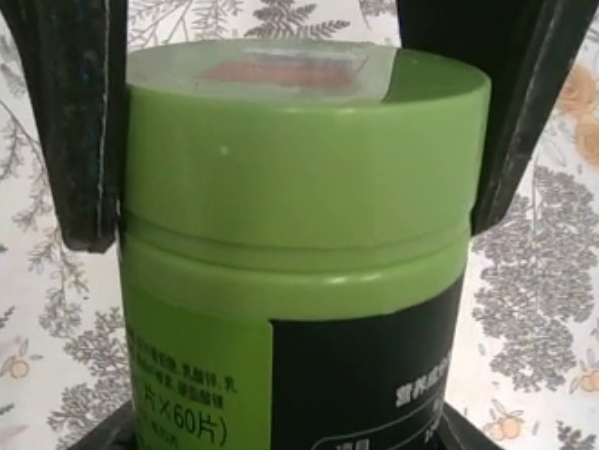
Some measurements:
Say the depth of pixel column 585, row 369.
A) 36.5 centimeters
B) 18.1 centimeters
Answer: A
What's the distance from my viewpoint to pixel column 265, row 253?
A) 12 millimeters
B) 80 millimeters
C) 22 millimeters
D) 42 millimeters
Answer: B
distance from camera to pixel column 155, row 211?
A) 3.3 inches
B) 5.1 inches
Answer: A
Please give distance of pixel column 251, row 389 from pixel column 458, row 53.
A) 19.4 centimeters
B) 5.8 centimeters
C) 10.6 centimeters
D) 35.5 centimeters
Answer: B
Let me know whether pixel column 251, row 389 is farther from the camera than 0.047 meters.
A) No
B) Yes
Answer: B
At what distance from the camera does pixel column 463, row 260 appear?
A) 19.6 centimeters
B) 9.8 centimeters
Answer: B
